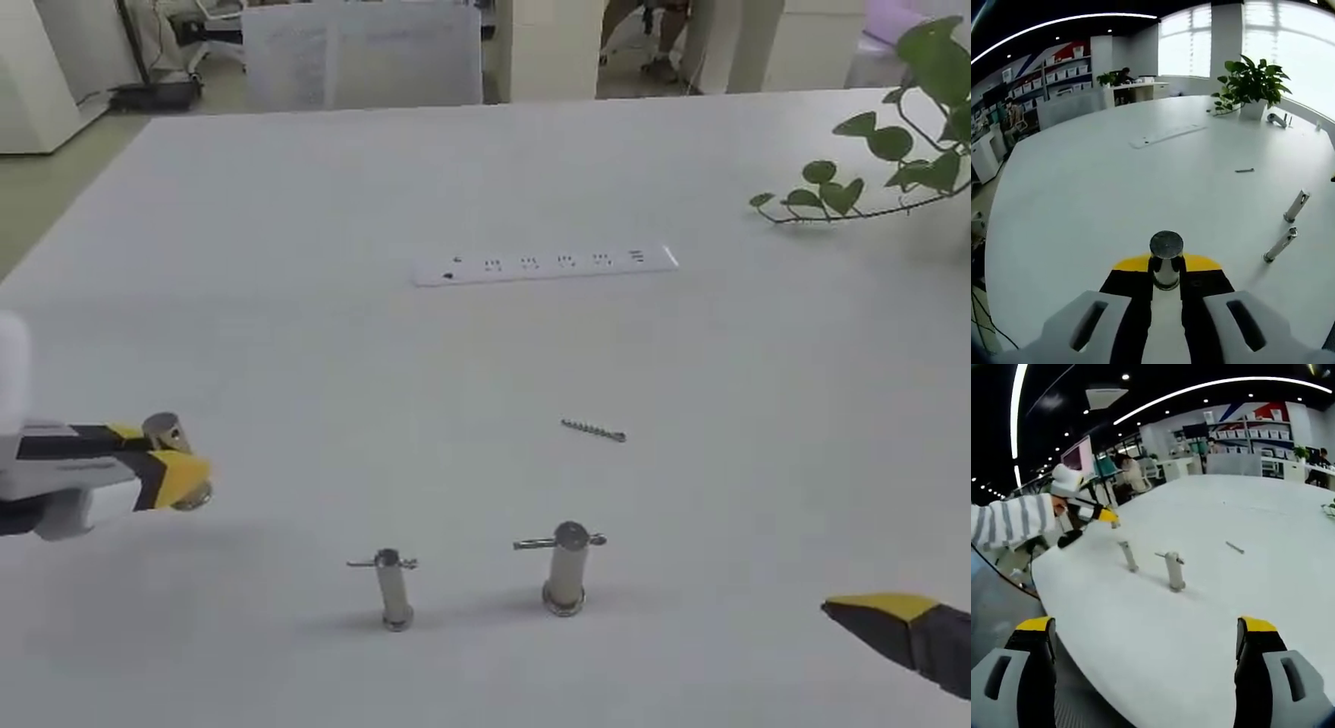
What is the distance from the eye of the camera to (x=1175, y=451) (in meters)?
4.222

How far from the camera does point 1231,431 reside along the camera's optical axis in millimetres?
3514

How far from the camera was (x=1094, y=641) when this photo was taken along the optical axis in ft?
0.622

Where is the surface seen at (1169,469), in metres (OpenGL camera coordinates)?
(0.380, 1.676, -3.257)

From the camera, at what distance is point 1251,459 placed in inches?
31.87

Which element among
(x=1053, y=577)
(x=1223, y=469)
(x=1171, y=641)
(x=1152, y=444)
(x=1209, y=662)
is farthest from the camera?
(x=1152, y=444)

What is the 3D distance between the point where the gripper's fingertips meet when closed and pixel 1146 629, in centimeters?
8.8

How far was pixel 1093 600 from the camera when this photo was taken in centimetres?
26.4

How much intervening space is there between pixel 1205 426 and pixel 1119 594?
3.986 m

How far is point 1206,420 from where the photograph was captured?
3767 millimetres

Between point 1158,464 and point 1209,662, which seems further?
point 1158,464

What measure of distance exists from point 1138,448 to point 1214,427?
9.192 ft

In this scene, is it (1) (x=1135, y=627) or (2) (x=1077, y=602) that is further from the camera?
(2) (x=1077, y=602)

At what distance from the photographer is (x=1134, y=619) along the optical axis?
0.215 metres

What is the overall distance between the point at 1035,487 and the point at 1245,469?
5629 mm

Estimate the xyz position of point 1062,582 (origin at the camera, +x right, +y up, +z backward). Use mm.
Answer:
(-214, -86, -332)

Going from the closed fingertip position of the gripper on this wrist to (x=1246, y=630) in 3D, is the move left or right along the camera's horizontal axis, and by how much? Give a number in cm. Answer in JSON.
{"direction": "right", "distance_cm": 6.6}

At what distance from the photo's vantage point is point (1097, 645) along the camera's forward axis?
184mm

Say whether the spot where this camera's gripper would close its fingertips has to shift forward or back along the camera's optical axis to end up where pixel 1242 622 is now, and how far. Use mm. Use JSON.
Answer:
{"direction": "back", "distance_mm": 32}

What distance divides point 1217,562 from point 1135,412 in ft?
19.224

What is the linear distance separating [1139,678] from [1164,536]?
1.058 feet

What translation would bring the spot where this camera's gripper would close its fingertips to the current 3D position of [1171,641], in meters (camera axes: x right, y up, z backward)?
(0.030, -0.054, -0.051)

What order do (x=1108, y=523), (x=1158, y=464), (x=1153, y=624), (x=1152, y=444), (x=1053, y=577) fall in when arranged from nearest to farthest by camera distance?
(x=1153, y=624) < (x=1053, y=577) < (x=1108, y=523) < (x=1158, y=464) < (x=1152, y=444)

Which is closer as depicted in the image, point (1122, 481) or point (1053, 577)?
point (1053, 577)

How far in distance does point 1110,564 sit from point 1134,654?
0.218 meters

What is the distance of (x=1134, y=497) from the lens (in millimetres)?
2566

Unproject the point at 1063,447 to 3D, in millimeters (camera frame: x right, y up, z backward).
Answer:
(-2877, 3303, -3997)
